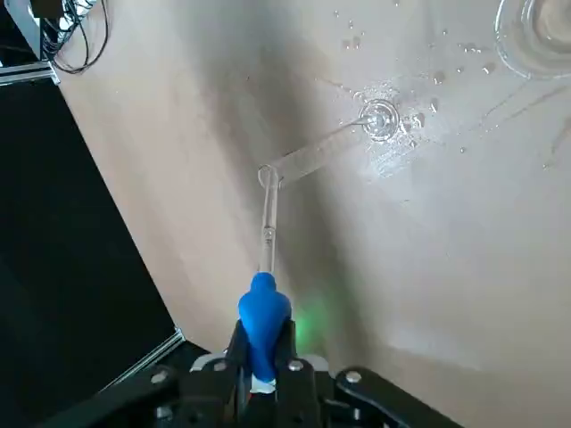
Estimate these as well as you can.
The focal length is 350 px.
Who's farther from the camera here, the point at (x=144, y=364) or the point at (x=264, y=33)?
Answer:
the point at (x=144, y=364)
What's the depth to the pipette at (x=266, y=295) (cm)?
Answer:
14.6 cm
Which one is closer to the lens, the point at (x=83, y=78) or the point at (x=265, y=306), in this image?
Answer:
the point at (x=265, y=306)
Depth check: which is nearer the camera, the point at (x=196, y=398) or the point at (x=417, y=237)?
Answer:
the point at (x=196, y=398)
